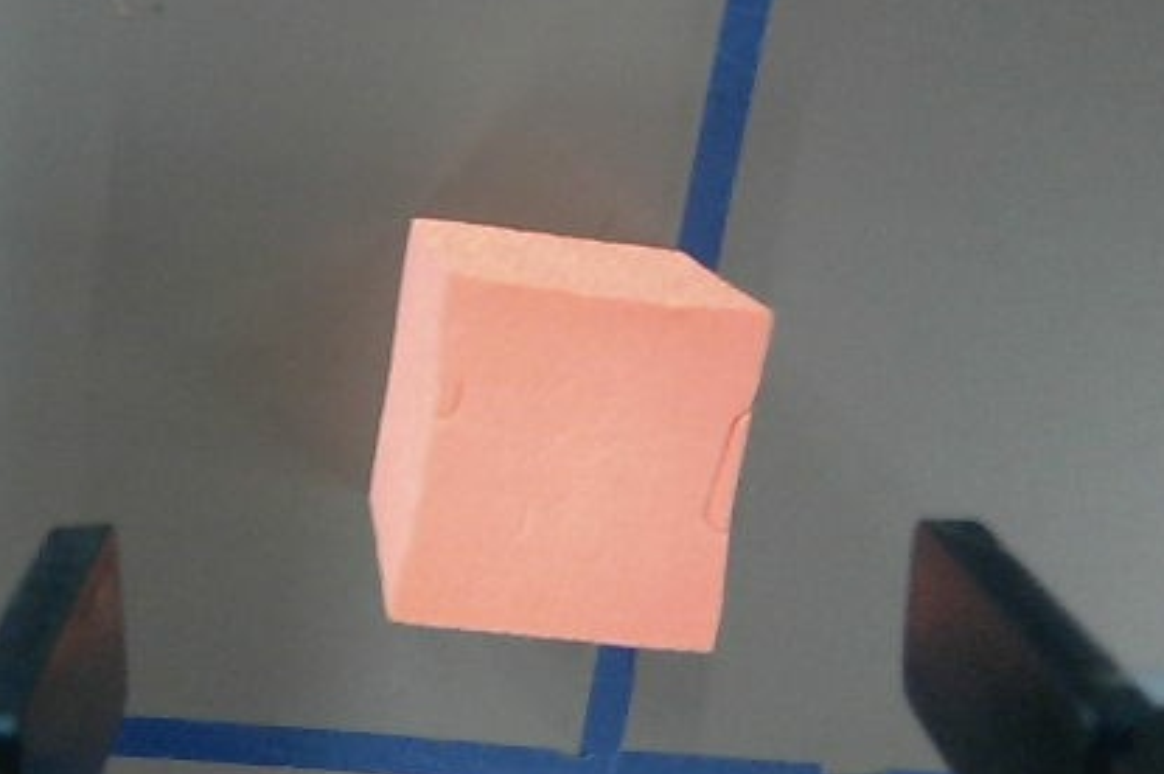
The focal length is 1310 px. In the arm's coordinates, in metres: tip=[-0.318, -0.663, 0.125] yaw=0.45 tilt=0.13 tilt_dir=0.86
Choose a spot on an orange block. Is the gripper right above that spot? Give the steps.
Orange block: pixel (576, 377)
Spot straight below the gripper: (447, 408)
Gap right in the picture ≈ 0.022 m
Gap up in the picture ≈ 0.004 m
Picture right, in the arm's axes = (cos(yaw), sin(yaw)) = (cos(0.45), sin(0.45)) = (0.900, 0.435)
Picture up, in the arm's axes = (-sin(yaw), cos(yaw)) = (-0.435, 0.900)
Move = gap right · picture right + gap up · picture up = 0.022 · (0.900, 0.435) + 0.004 · (-0.435, 0.900) = (0.018, 0.013) m
New position = tip + move = (-0.318, -0.663) + (0.018, 0.013) = (-0.300, -0.650) m
Length of the move = √(0.018² + 0.013²) = 0.022 m
Lined up (within 0.02 m)? 0.022 ≥ 0.02, so no
